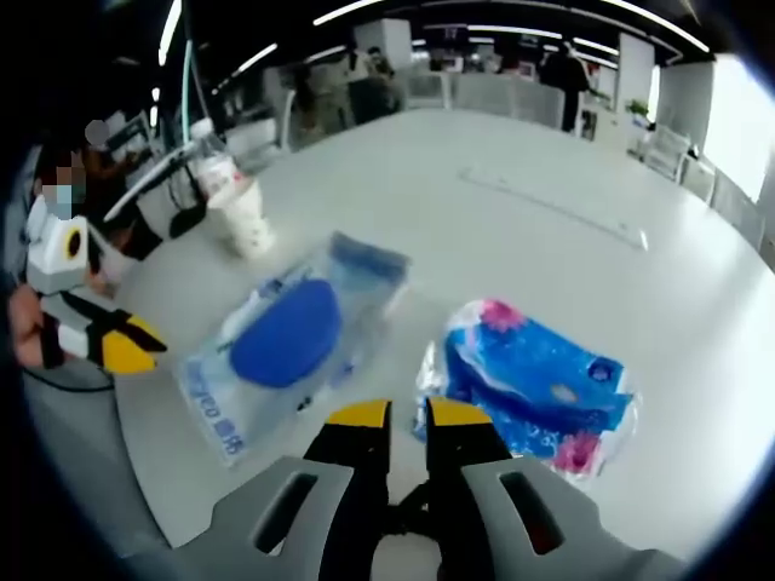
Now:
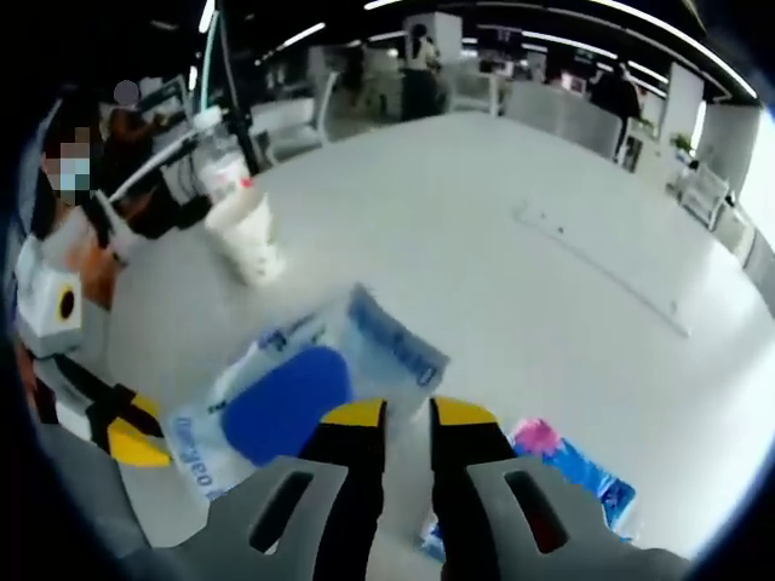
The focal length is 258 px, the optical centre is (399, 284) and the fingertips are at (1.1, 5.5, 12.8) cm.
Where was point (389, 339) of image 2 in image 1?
[363, 260]
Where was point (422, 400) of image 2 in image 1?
[392, 294]
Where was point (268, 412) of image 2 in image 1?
[270, 336]
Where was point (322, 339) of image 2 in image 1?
[311, 275]
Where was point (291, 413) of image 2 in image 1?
[291, 336]
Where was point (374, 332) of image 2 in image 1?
[352, 260]
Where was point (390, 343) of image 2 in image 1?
[364, 262]
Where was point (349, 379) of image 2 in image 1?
[335, 298]
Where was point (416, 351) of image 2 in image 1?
[383, 260]
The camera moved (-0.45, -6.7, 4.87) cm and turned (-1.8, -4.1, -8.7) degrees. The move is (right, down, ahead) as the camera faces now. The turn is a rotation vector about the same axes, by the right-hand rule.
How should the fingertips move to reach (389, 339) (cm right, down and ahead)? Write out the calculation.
Match in image 1: (363, 260)
Lens distortion: small
Corrected for the turn = (363, 260) rotated by (1.8, 4.1, 8.7) degrees = (386, 248)
Shift in y = 248 - 339 = -91 px
Pixels from centre = 248 - 284 = -36 px
Depth = (focal length * move down - pixels from centre * move ahead) / shift = (258 * (-6.7) - (-36) * 4.87) / (-91) = (-1728.6 - (-175.32)) / (-91) = -1553.28 / (-91) = 17.1 cm
Right of the camera = (x - centre x) * depth / focal length = (389 - 399) * 17.1 / 258 = -0.7 cm
Down from the camera = (y - centre y) * depth / focal length = (339 - 284) * 17.1 / 258 = 3.6 cm
Offset = (right, down, depth) - fingertips = (-0.7, 3.6, 17.1) - (1.1, 5.5, 12.8) = (-1.8, -1.9, 4.3) cm
Would closing now pinch that exact spot? no
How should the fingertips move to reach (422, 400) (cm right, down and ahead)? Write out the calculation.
Match in image 1: (392, 294)
Lens distortion: small
Corrected for the turn = (392, 294) rotated by (1.8, 4.1, 8.7) degrees = (410, 286)
Shift in y = 286 - 400 = -114 px
Pixels from centre = 286 - 284 = 2 px
Depth = (focal length * move down - pixels from centre * move ahead) / shift = (258 * (-6.7) - 2 * 4.87) / (-114) = (-1728.6 - 9.74) / (-114) = -1738.34 / (-114) = 15.2 cm
Right of the camera ~ 1.4 cm
Down from the camera ~ 7.4 cm
Offset = (right, down, depth) - fingertips = (1.4, 7.4, 15.2) - (1.1, 5.5, 12.8) = (0.3, 1.9, 2.4) cm
Would closing now pinch that exact spot? no
